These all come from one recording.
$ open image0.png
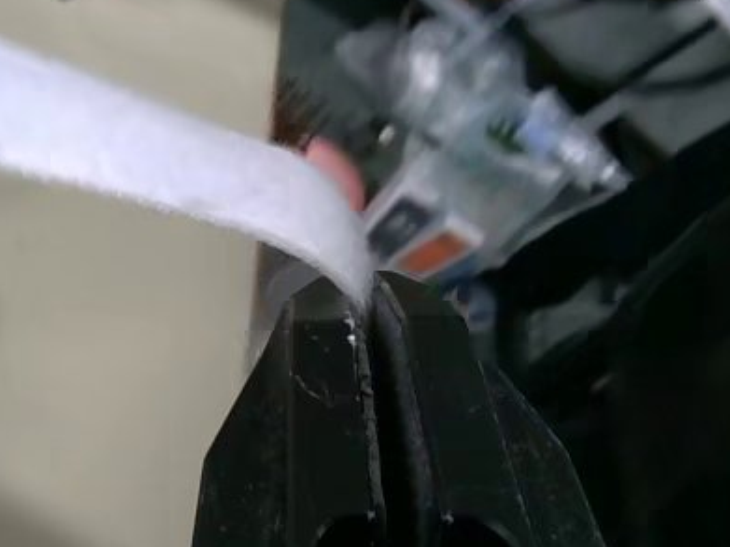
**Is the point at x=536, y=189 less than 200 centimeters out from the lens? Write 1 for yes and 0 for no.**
1

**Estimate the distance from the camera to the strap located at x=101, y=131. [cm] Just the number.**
7.6

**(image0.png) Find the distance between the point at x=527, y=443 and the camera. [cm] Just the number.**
6.9

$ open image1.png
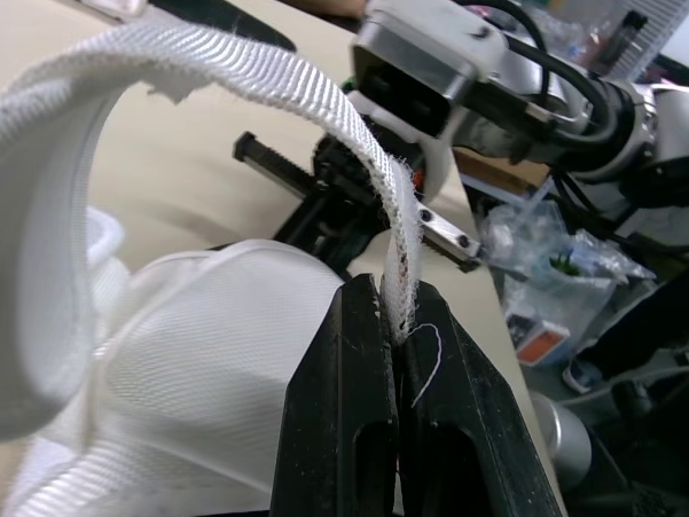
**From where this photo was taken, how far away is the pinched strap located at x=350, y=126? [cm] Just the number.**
6.6

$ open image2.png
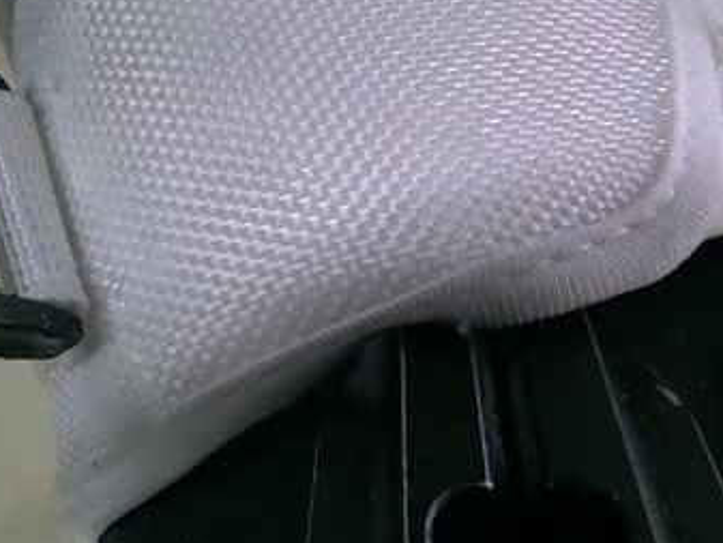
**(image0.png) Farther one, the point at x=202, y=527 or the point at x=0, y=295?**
point at x=0, y=295

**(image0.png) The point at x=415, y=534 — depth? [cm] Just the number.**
6.4

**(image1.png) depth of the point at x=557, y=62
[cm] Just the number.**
20.5

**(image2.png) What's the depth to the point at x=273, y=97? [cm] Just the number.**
7.8

